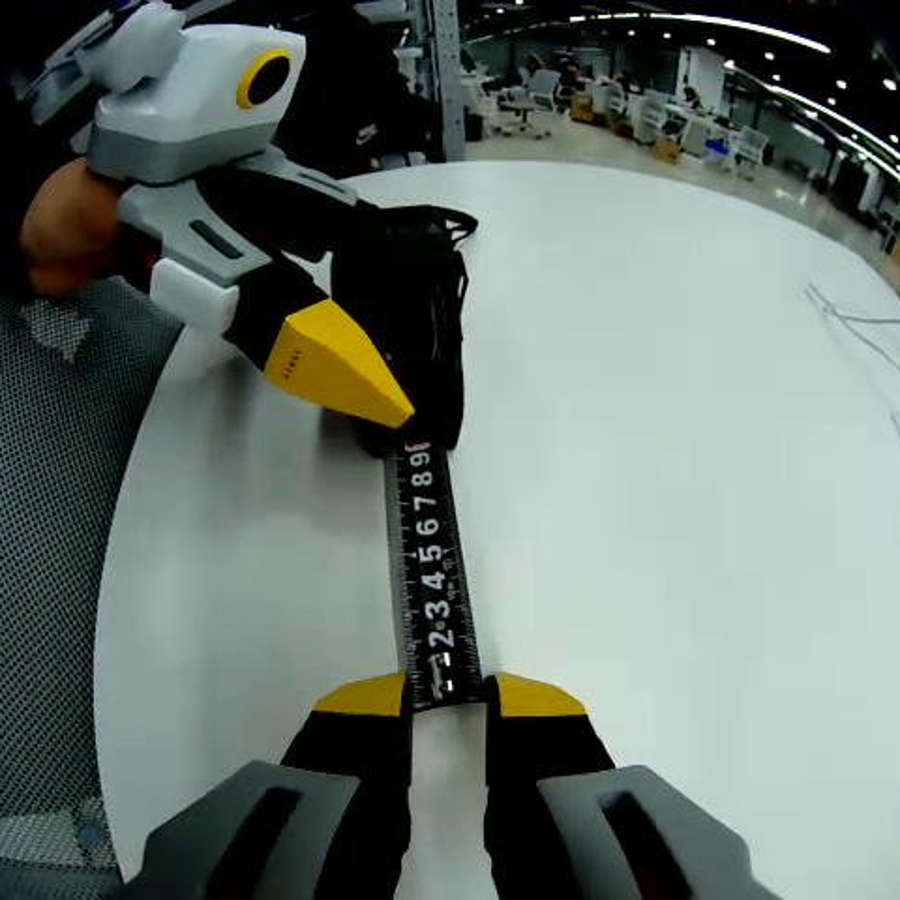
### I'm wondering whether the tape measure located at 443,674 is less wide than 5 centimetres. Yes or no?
yes

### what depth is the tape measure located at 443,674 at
~10.6 centimetres

